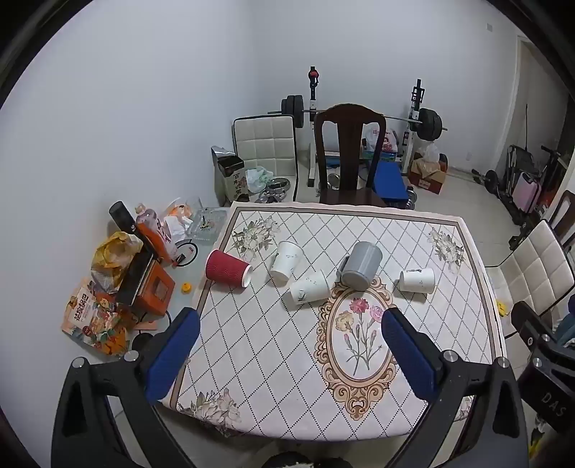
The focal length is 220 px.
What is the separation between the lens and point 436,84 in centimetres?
143.0

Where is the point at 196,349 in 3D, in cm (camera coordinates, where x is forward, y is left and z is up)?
(46.9, 23.2, -26.0)

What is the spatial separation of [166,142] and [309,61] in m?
1.700

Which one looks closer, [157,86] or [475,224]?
[157,86]

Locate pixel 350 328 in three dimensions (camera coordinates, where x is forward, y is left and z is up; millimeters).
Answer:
(484, -144, -198)

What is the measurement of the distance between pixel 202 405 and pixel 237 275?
33.8 centimetres

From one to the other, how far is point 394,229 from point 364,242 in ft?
0.660

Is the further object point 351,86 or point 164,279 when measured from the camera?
point 351,86

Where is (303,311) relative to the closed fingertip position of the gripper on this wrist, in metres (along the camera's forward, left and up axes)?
(0.394, -0.036, -0.130)

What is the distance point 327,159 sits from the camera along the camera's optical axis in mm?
2208

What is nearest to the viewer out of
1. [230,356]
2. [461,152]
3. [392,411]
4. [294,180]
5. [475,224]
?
[392,411]

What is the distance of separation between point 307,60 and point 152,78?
1.665 meters

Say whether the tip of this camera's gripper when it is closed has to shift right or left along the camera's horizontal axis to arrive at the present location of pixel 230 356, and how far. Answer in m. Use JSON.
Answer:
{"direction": "left", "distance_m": 0.137}

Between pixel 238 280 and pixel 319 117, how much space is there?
0.975 meters

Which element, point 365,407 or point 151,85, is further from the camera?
point 151,85

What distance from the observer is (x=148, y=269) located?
0.489m

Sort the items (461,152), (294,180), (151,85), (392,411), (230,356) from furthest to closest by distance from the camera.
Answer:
(461,152)
(294,180)
(151,85)
(230,356)
(392,411)

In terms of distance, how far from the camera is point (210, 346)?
0.476 m

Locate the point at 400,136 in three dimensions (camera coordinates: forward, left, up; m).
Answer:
(2.002, -1.220, 1.188)

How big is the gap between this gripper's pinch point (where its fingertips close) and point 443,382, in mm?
96

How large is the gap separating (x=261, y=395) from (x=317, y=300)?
27.0 centimetres

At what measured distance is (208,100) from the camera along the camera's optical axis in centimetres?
92.7

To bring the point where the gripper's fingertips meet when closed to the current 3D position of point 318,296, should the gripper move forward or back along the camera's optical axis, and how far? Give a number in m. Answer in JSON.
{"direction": "forward", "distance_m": 0.373}

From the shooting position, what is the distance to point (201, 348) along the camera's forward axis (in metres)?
0.473

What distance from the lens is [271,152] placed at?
1353mm

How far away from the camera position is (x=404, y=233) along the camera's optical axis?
2.159 ft

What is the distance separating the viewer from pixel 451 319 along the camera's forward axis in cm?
45.2
